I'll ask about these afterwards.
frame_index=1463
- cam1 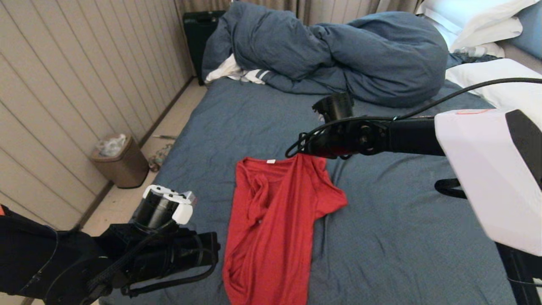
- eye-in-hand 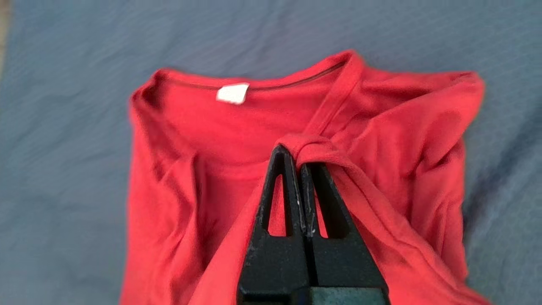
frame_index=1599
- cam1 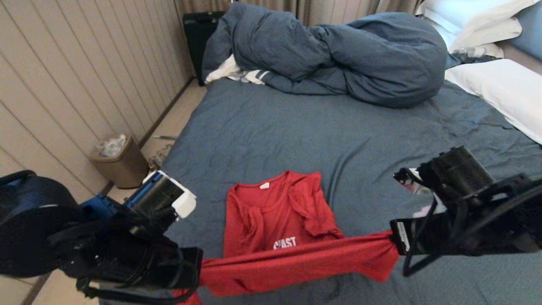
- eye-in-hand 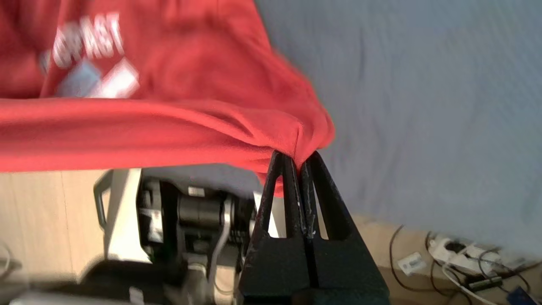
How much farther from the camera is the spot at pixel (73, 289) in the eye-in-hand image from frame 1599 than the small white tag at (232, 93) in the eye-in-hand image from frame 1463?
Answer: 0.078 m.
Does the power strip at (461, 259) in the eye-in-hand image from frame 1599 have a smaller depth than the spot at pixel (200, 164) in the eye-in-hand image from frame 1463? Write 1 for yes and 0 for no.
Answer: 0
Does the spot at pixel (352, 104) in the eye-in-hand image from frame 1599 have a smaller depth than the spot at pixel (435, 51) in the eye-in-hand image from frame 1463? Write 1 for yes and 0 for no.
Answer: 0
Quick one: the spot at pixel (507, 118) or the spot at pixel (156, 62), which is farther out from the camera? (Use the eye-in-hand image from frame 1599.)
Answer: The spot at pixel (507, 118).
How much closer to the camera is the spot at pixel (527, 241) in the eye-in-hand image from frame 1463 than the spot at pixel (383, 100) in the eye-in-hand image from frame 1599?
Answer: 0.056 m.
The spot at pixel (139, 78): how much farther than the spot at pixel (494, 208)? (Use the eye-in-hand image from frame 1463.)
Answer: ~0.114 m.
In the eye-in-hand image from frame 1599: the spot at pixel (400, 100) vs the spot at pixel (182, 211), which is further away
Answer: The spot at pixel (182, 211).
